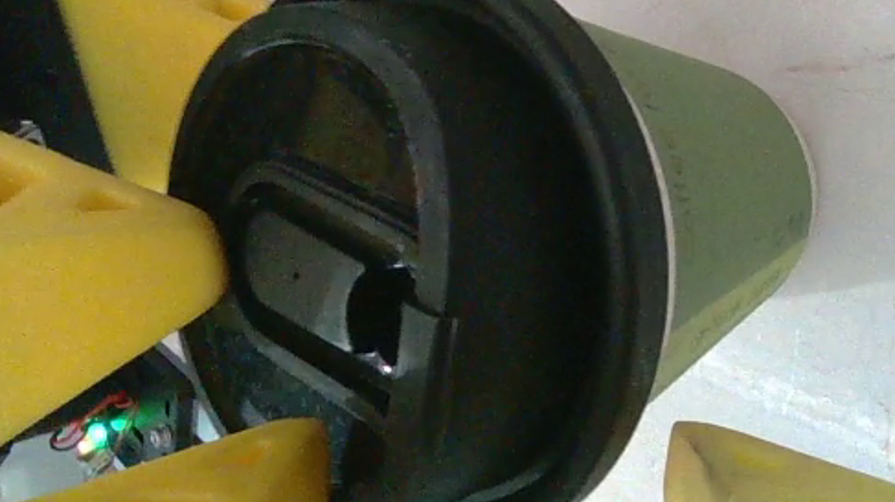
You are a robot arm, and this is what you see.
* **left/right shift for the black lid at [412, 153]:** left 0.009 metres
